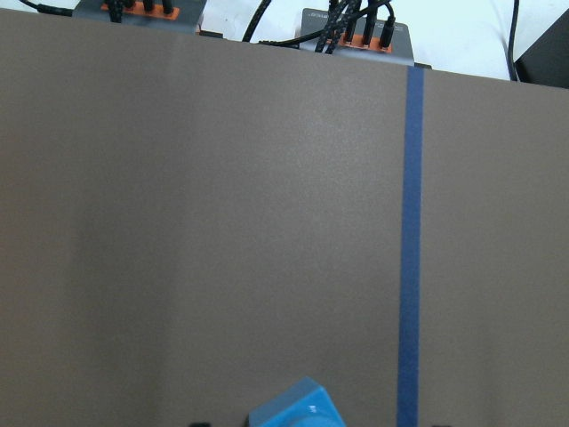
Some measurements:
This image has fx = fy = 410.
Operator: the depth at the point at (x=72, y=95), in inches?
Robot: It's roughly 8.6in from the lens.
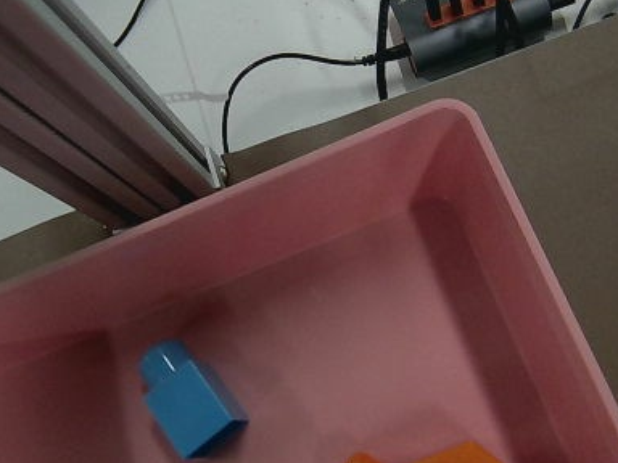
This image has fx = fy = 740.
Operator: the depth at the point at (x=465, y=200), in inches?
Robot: It's roughly 14.5in from the lens.
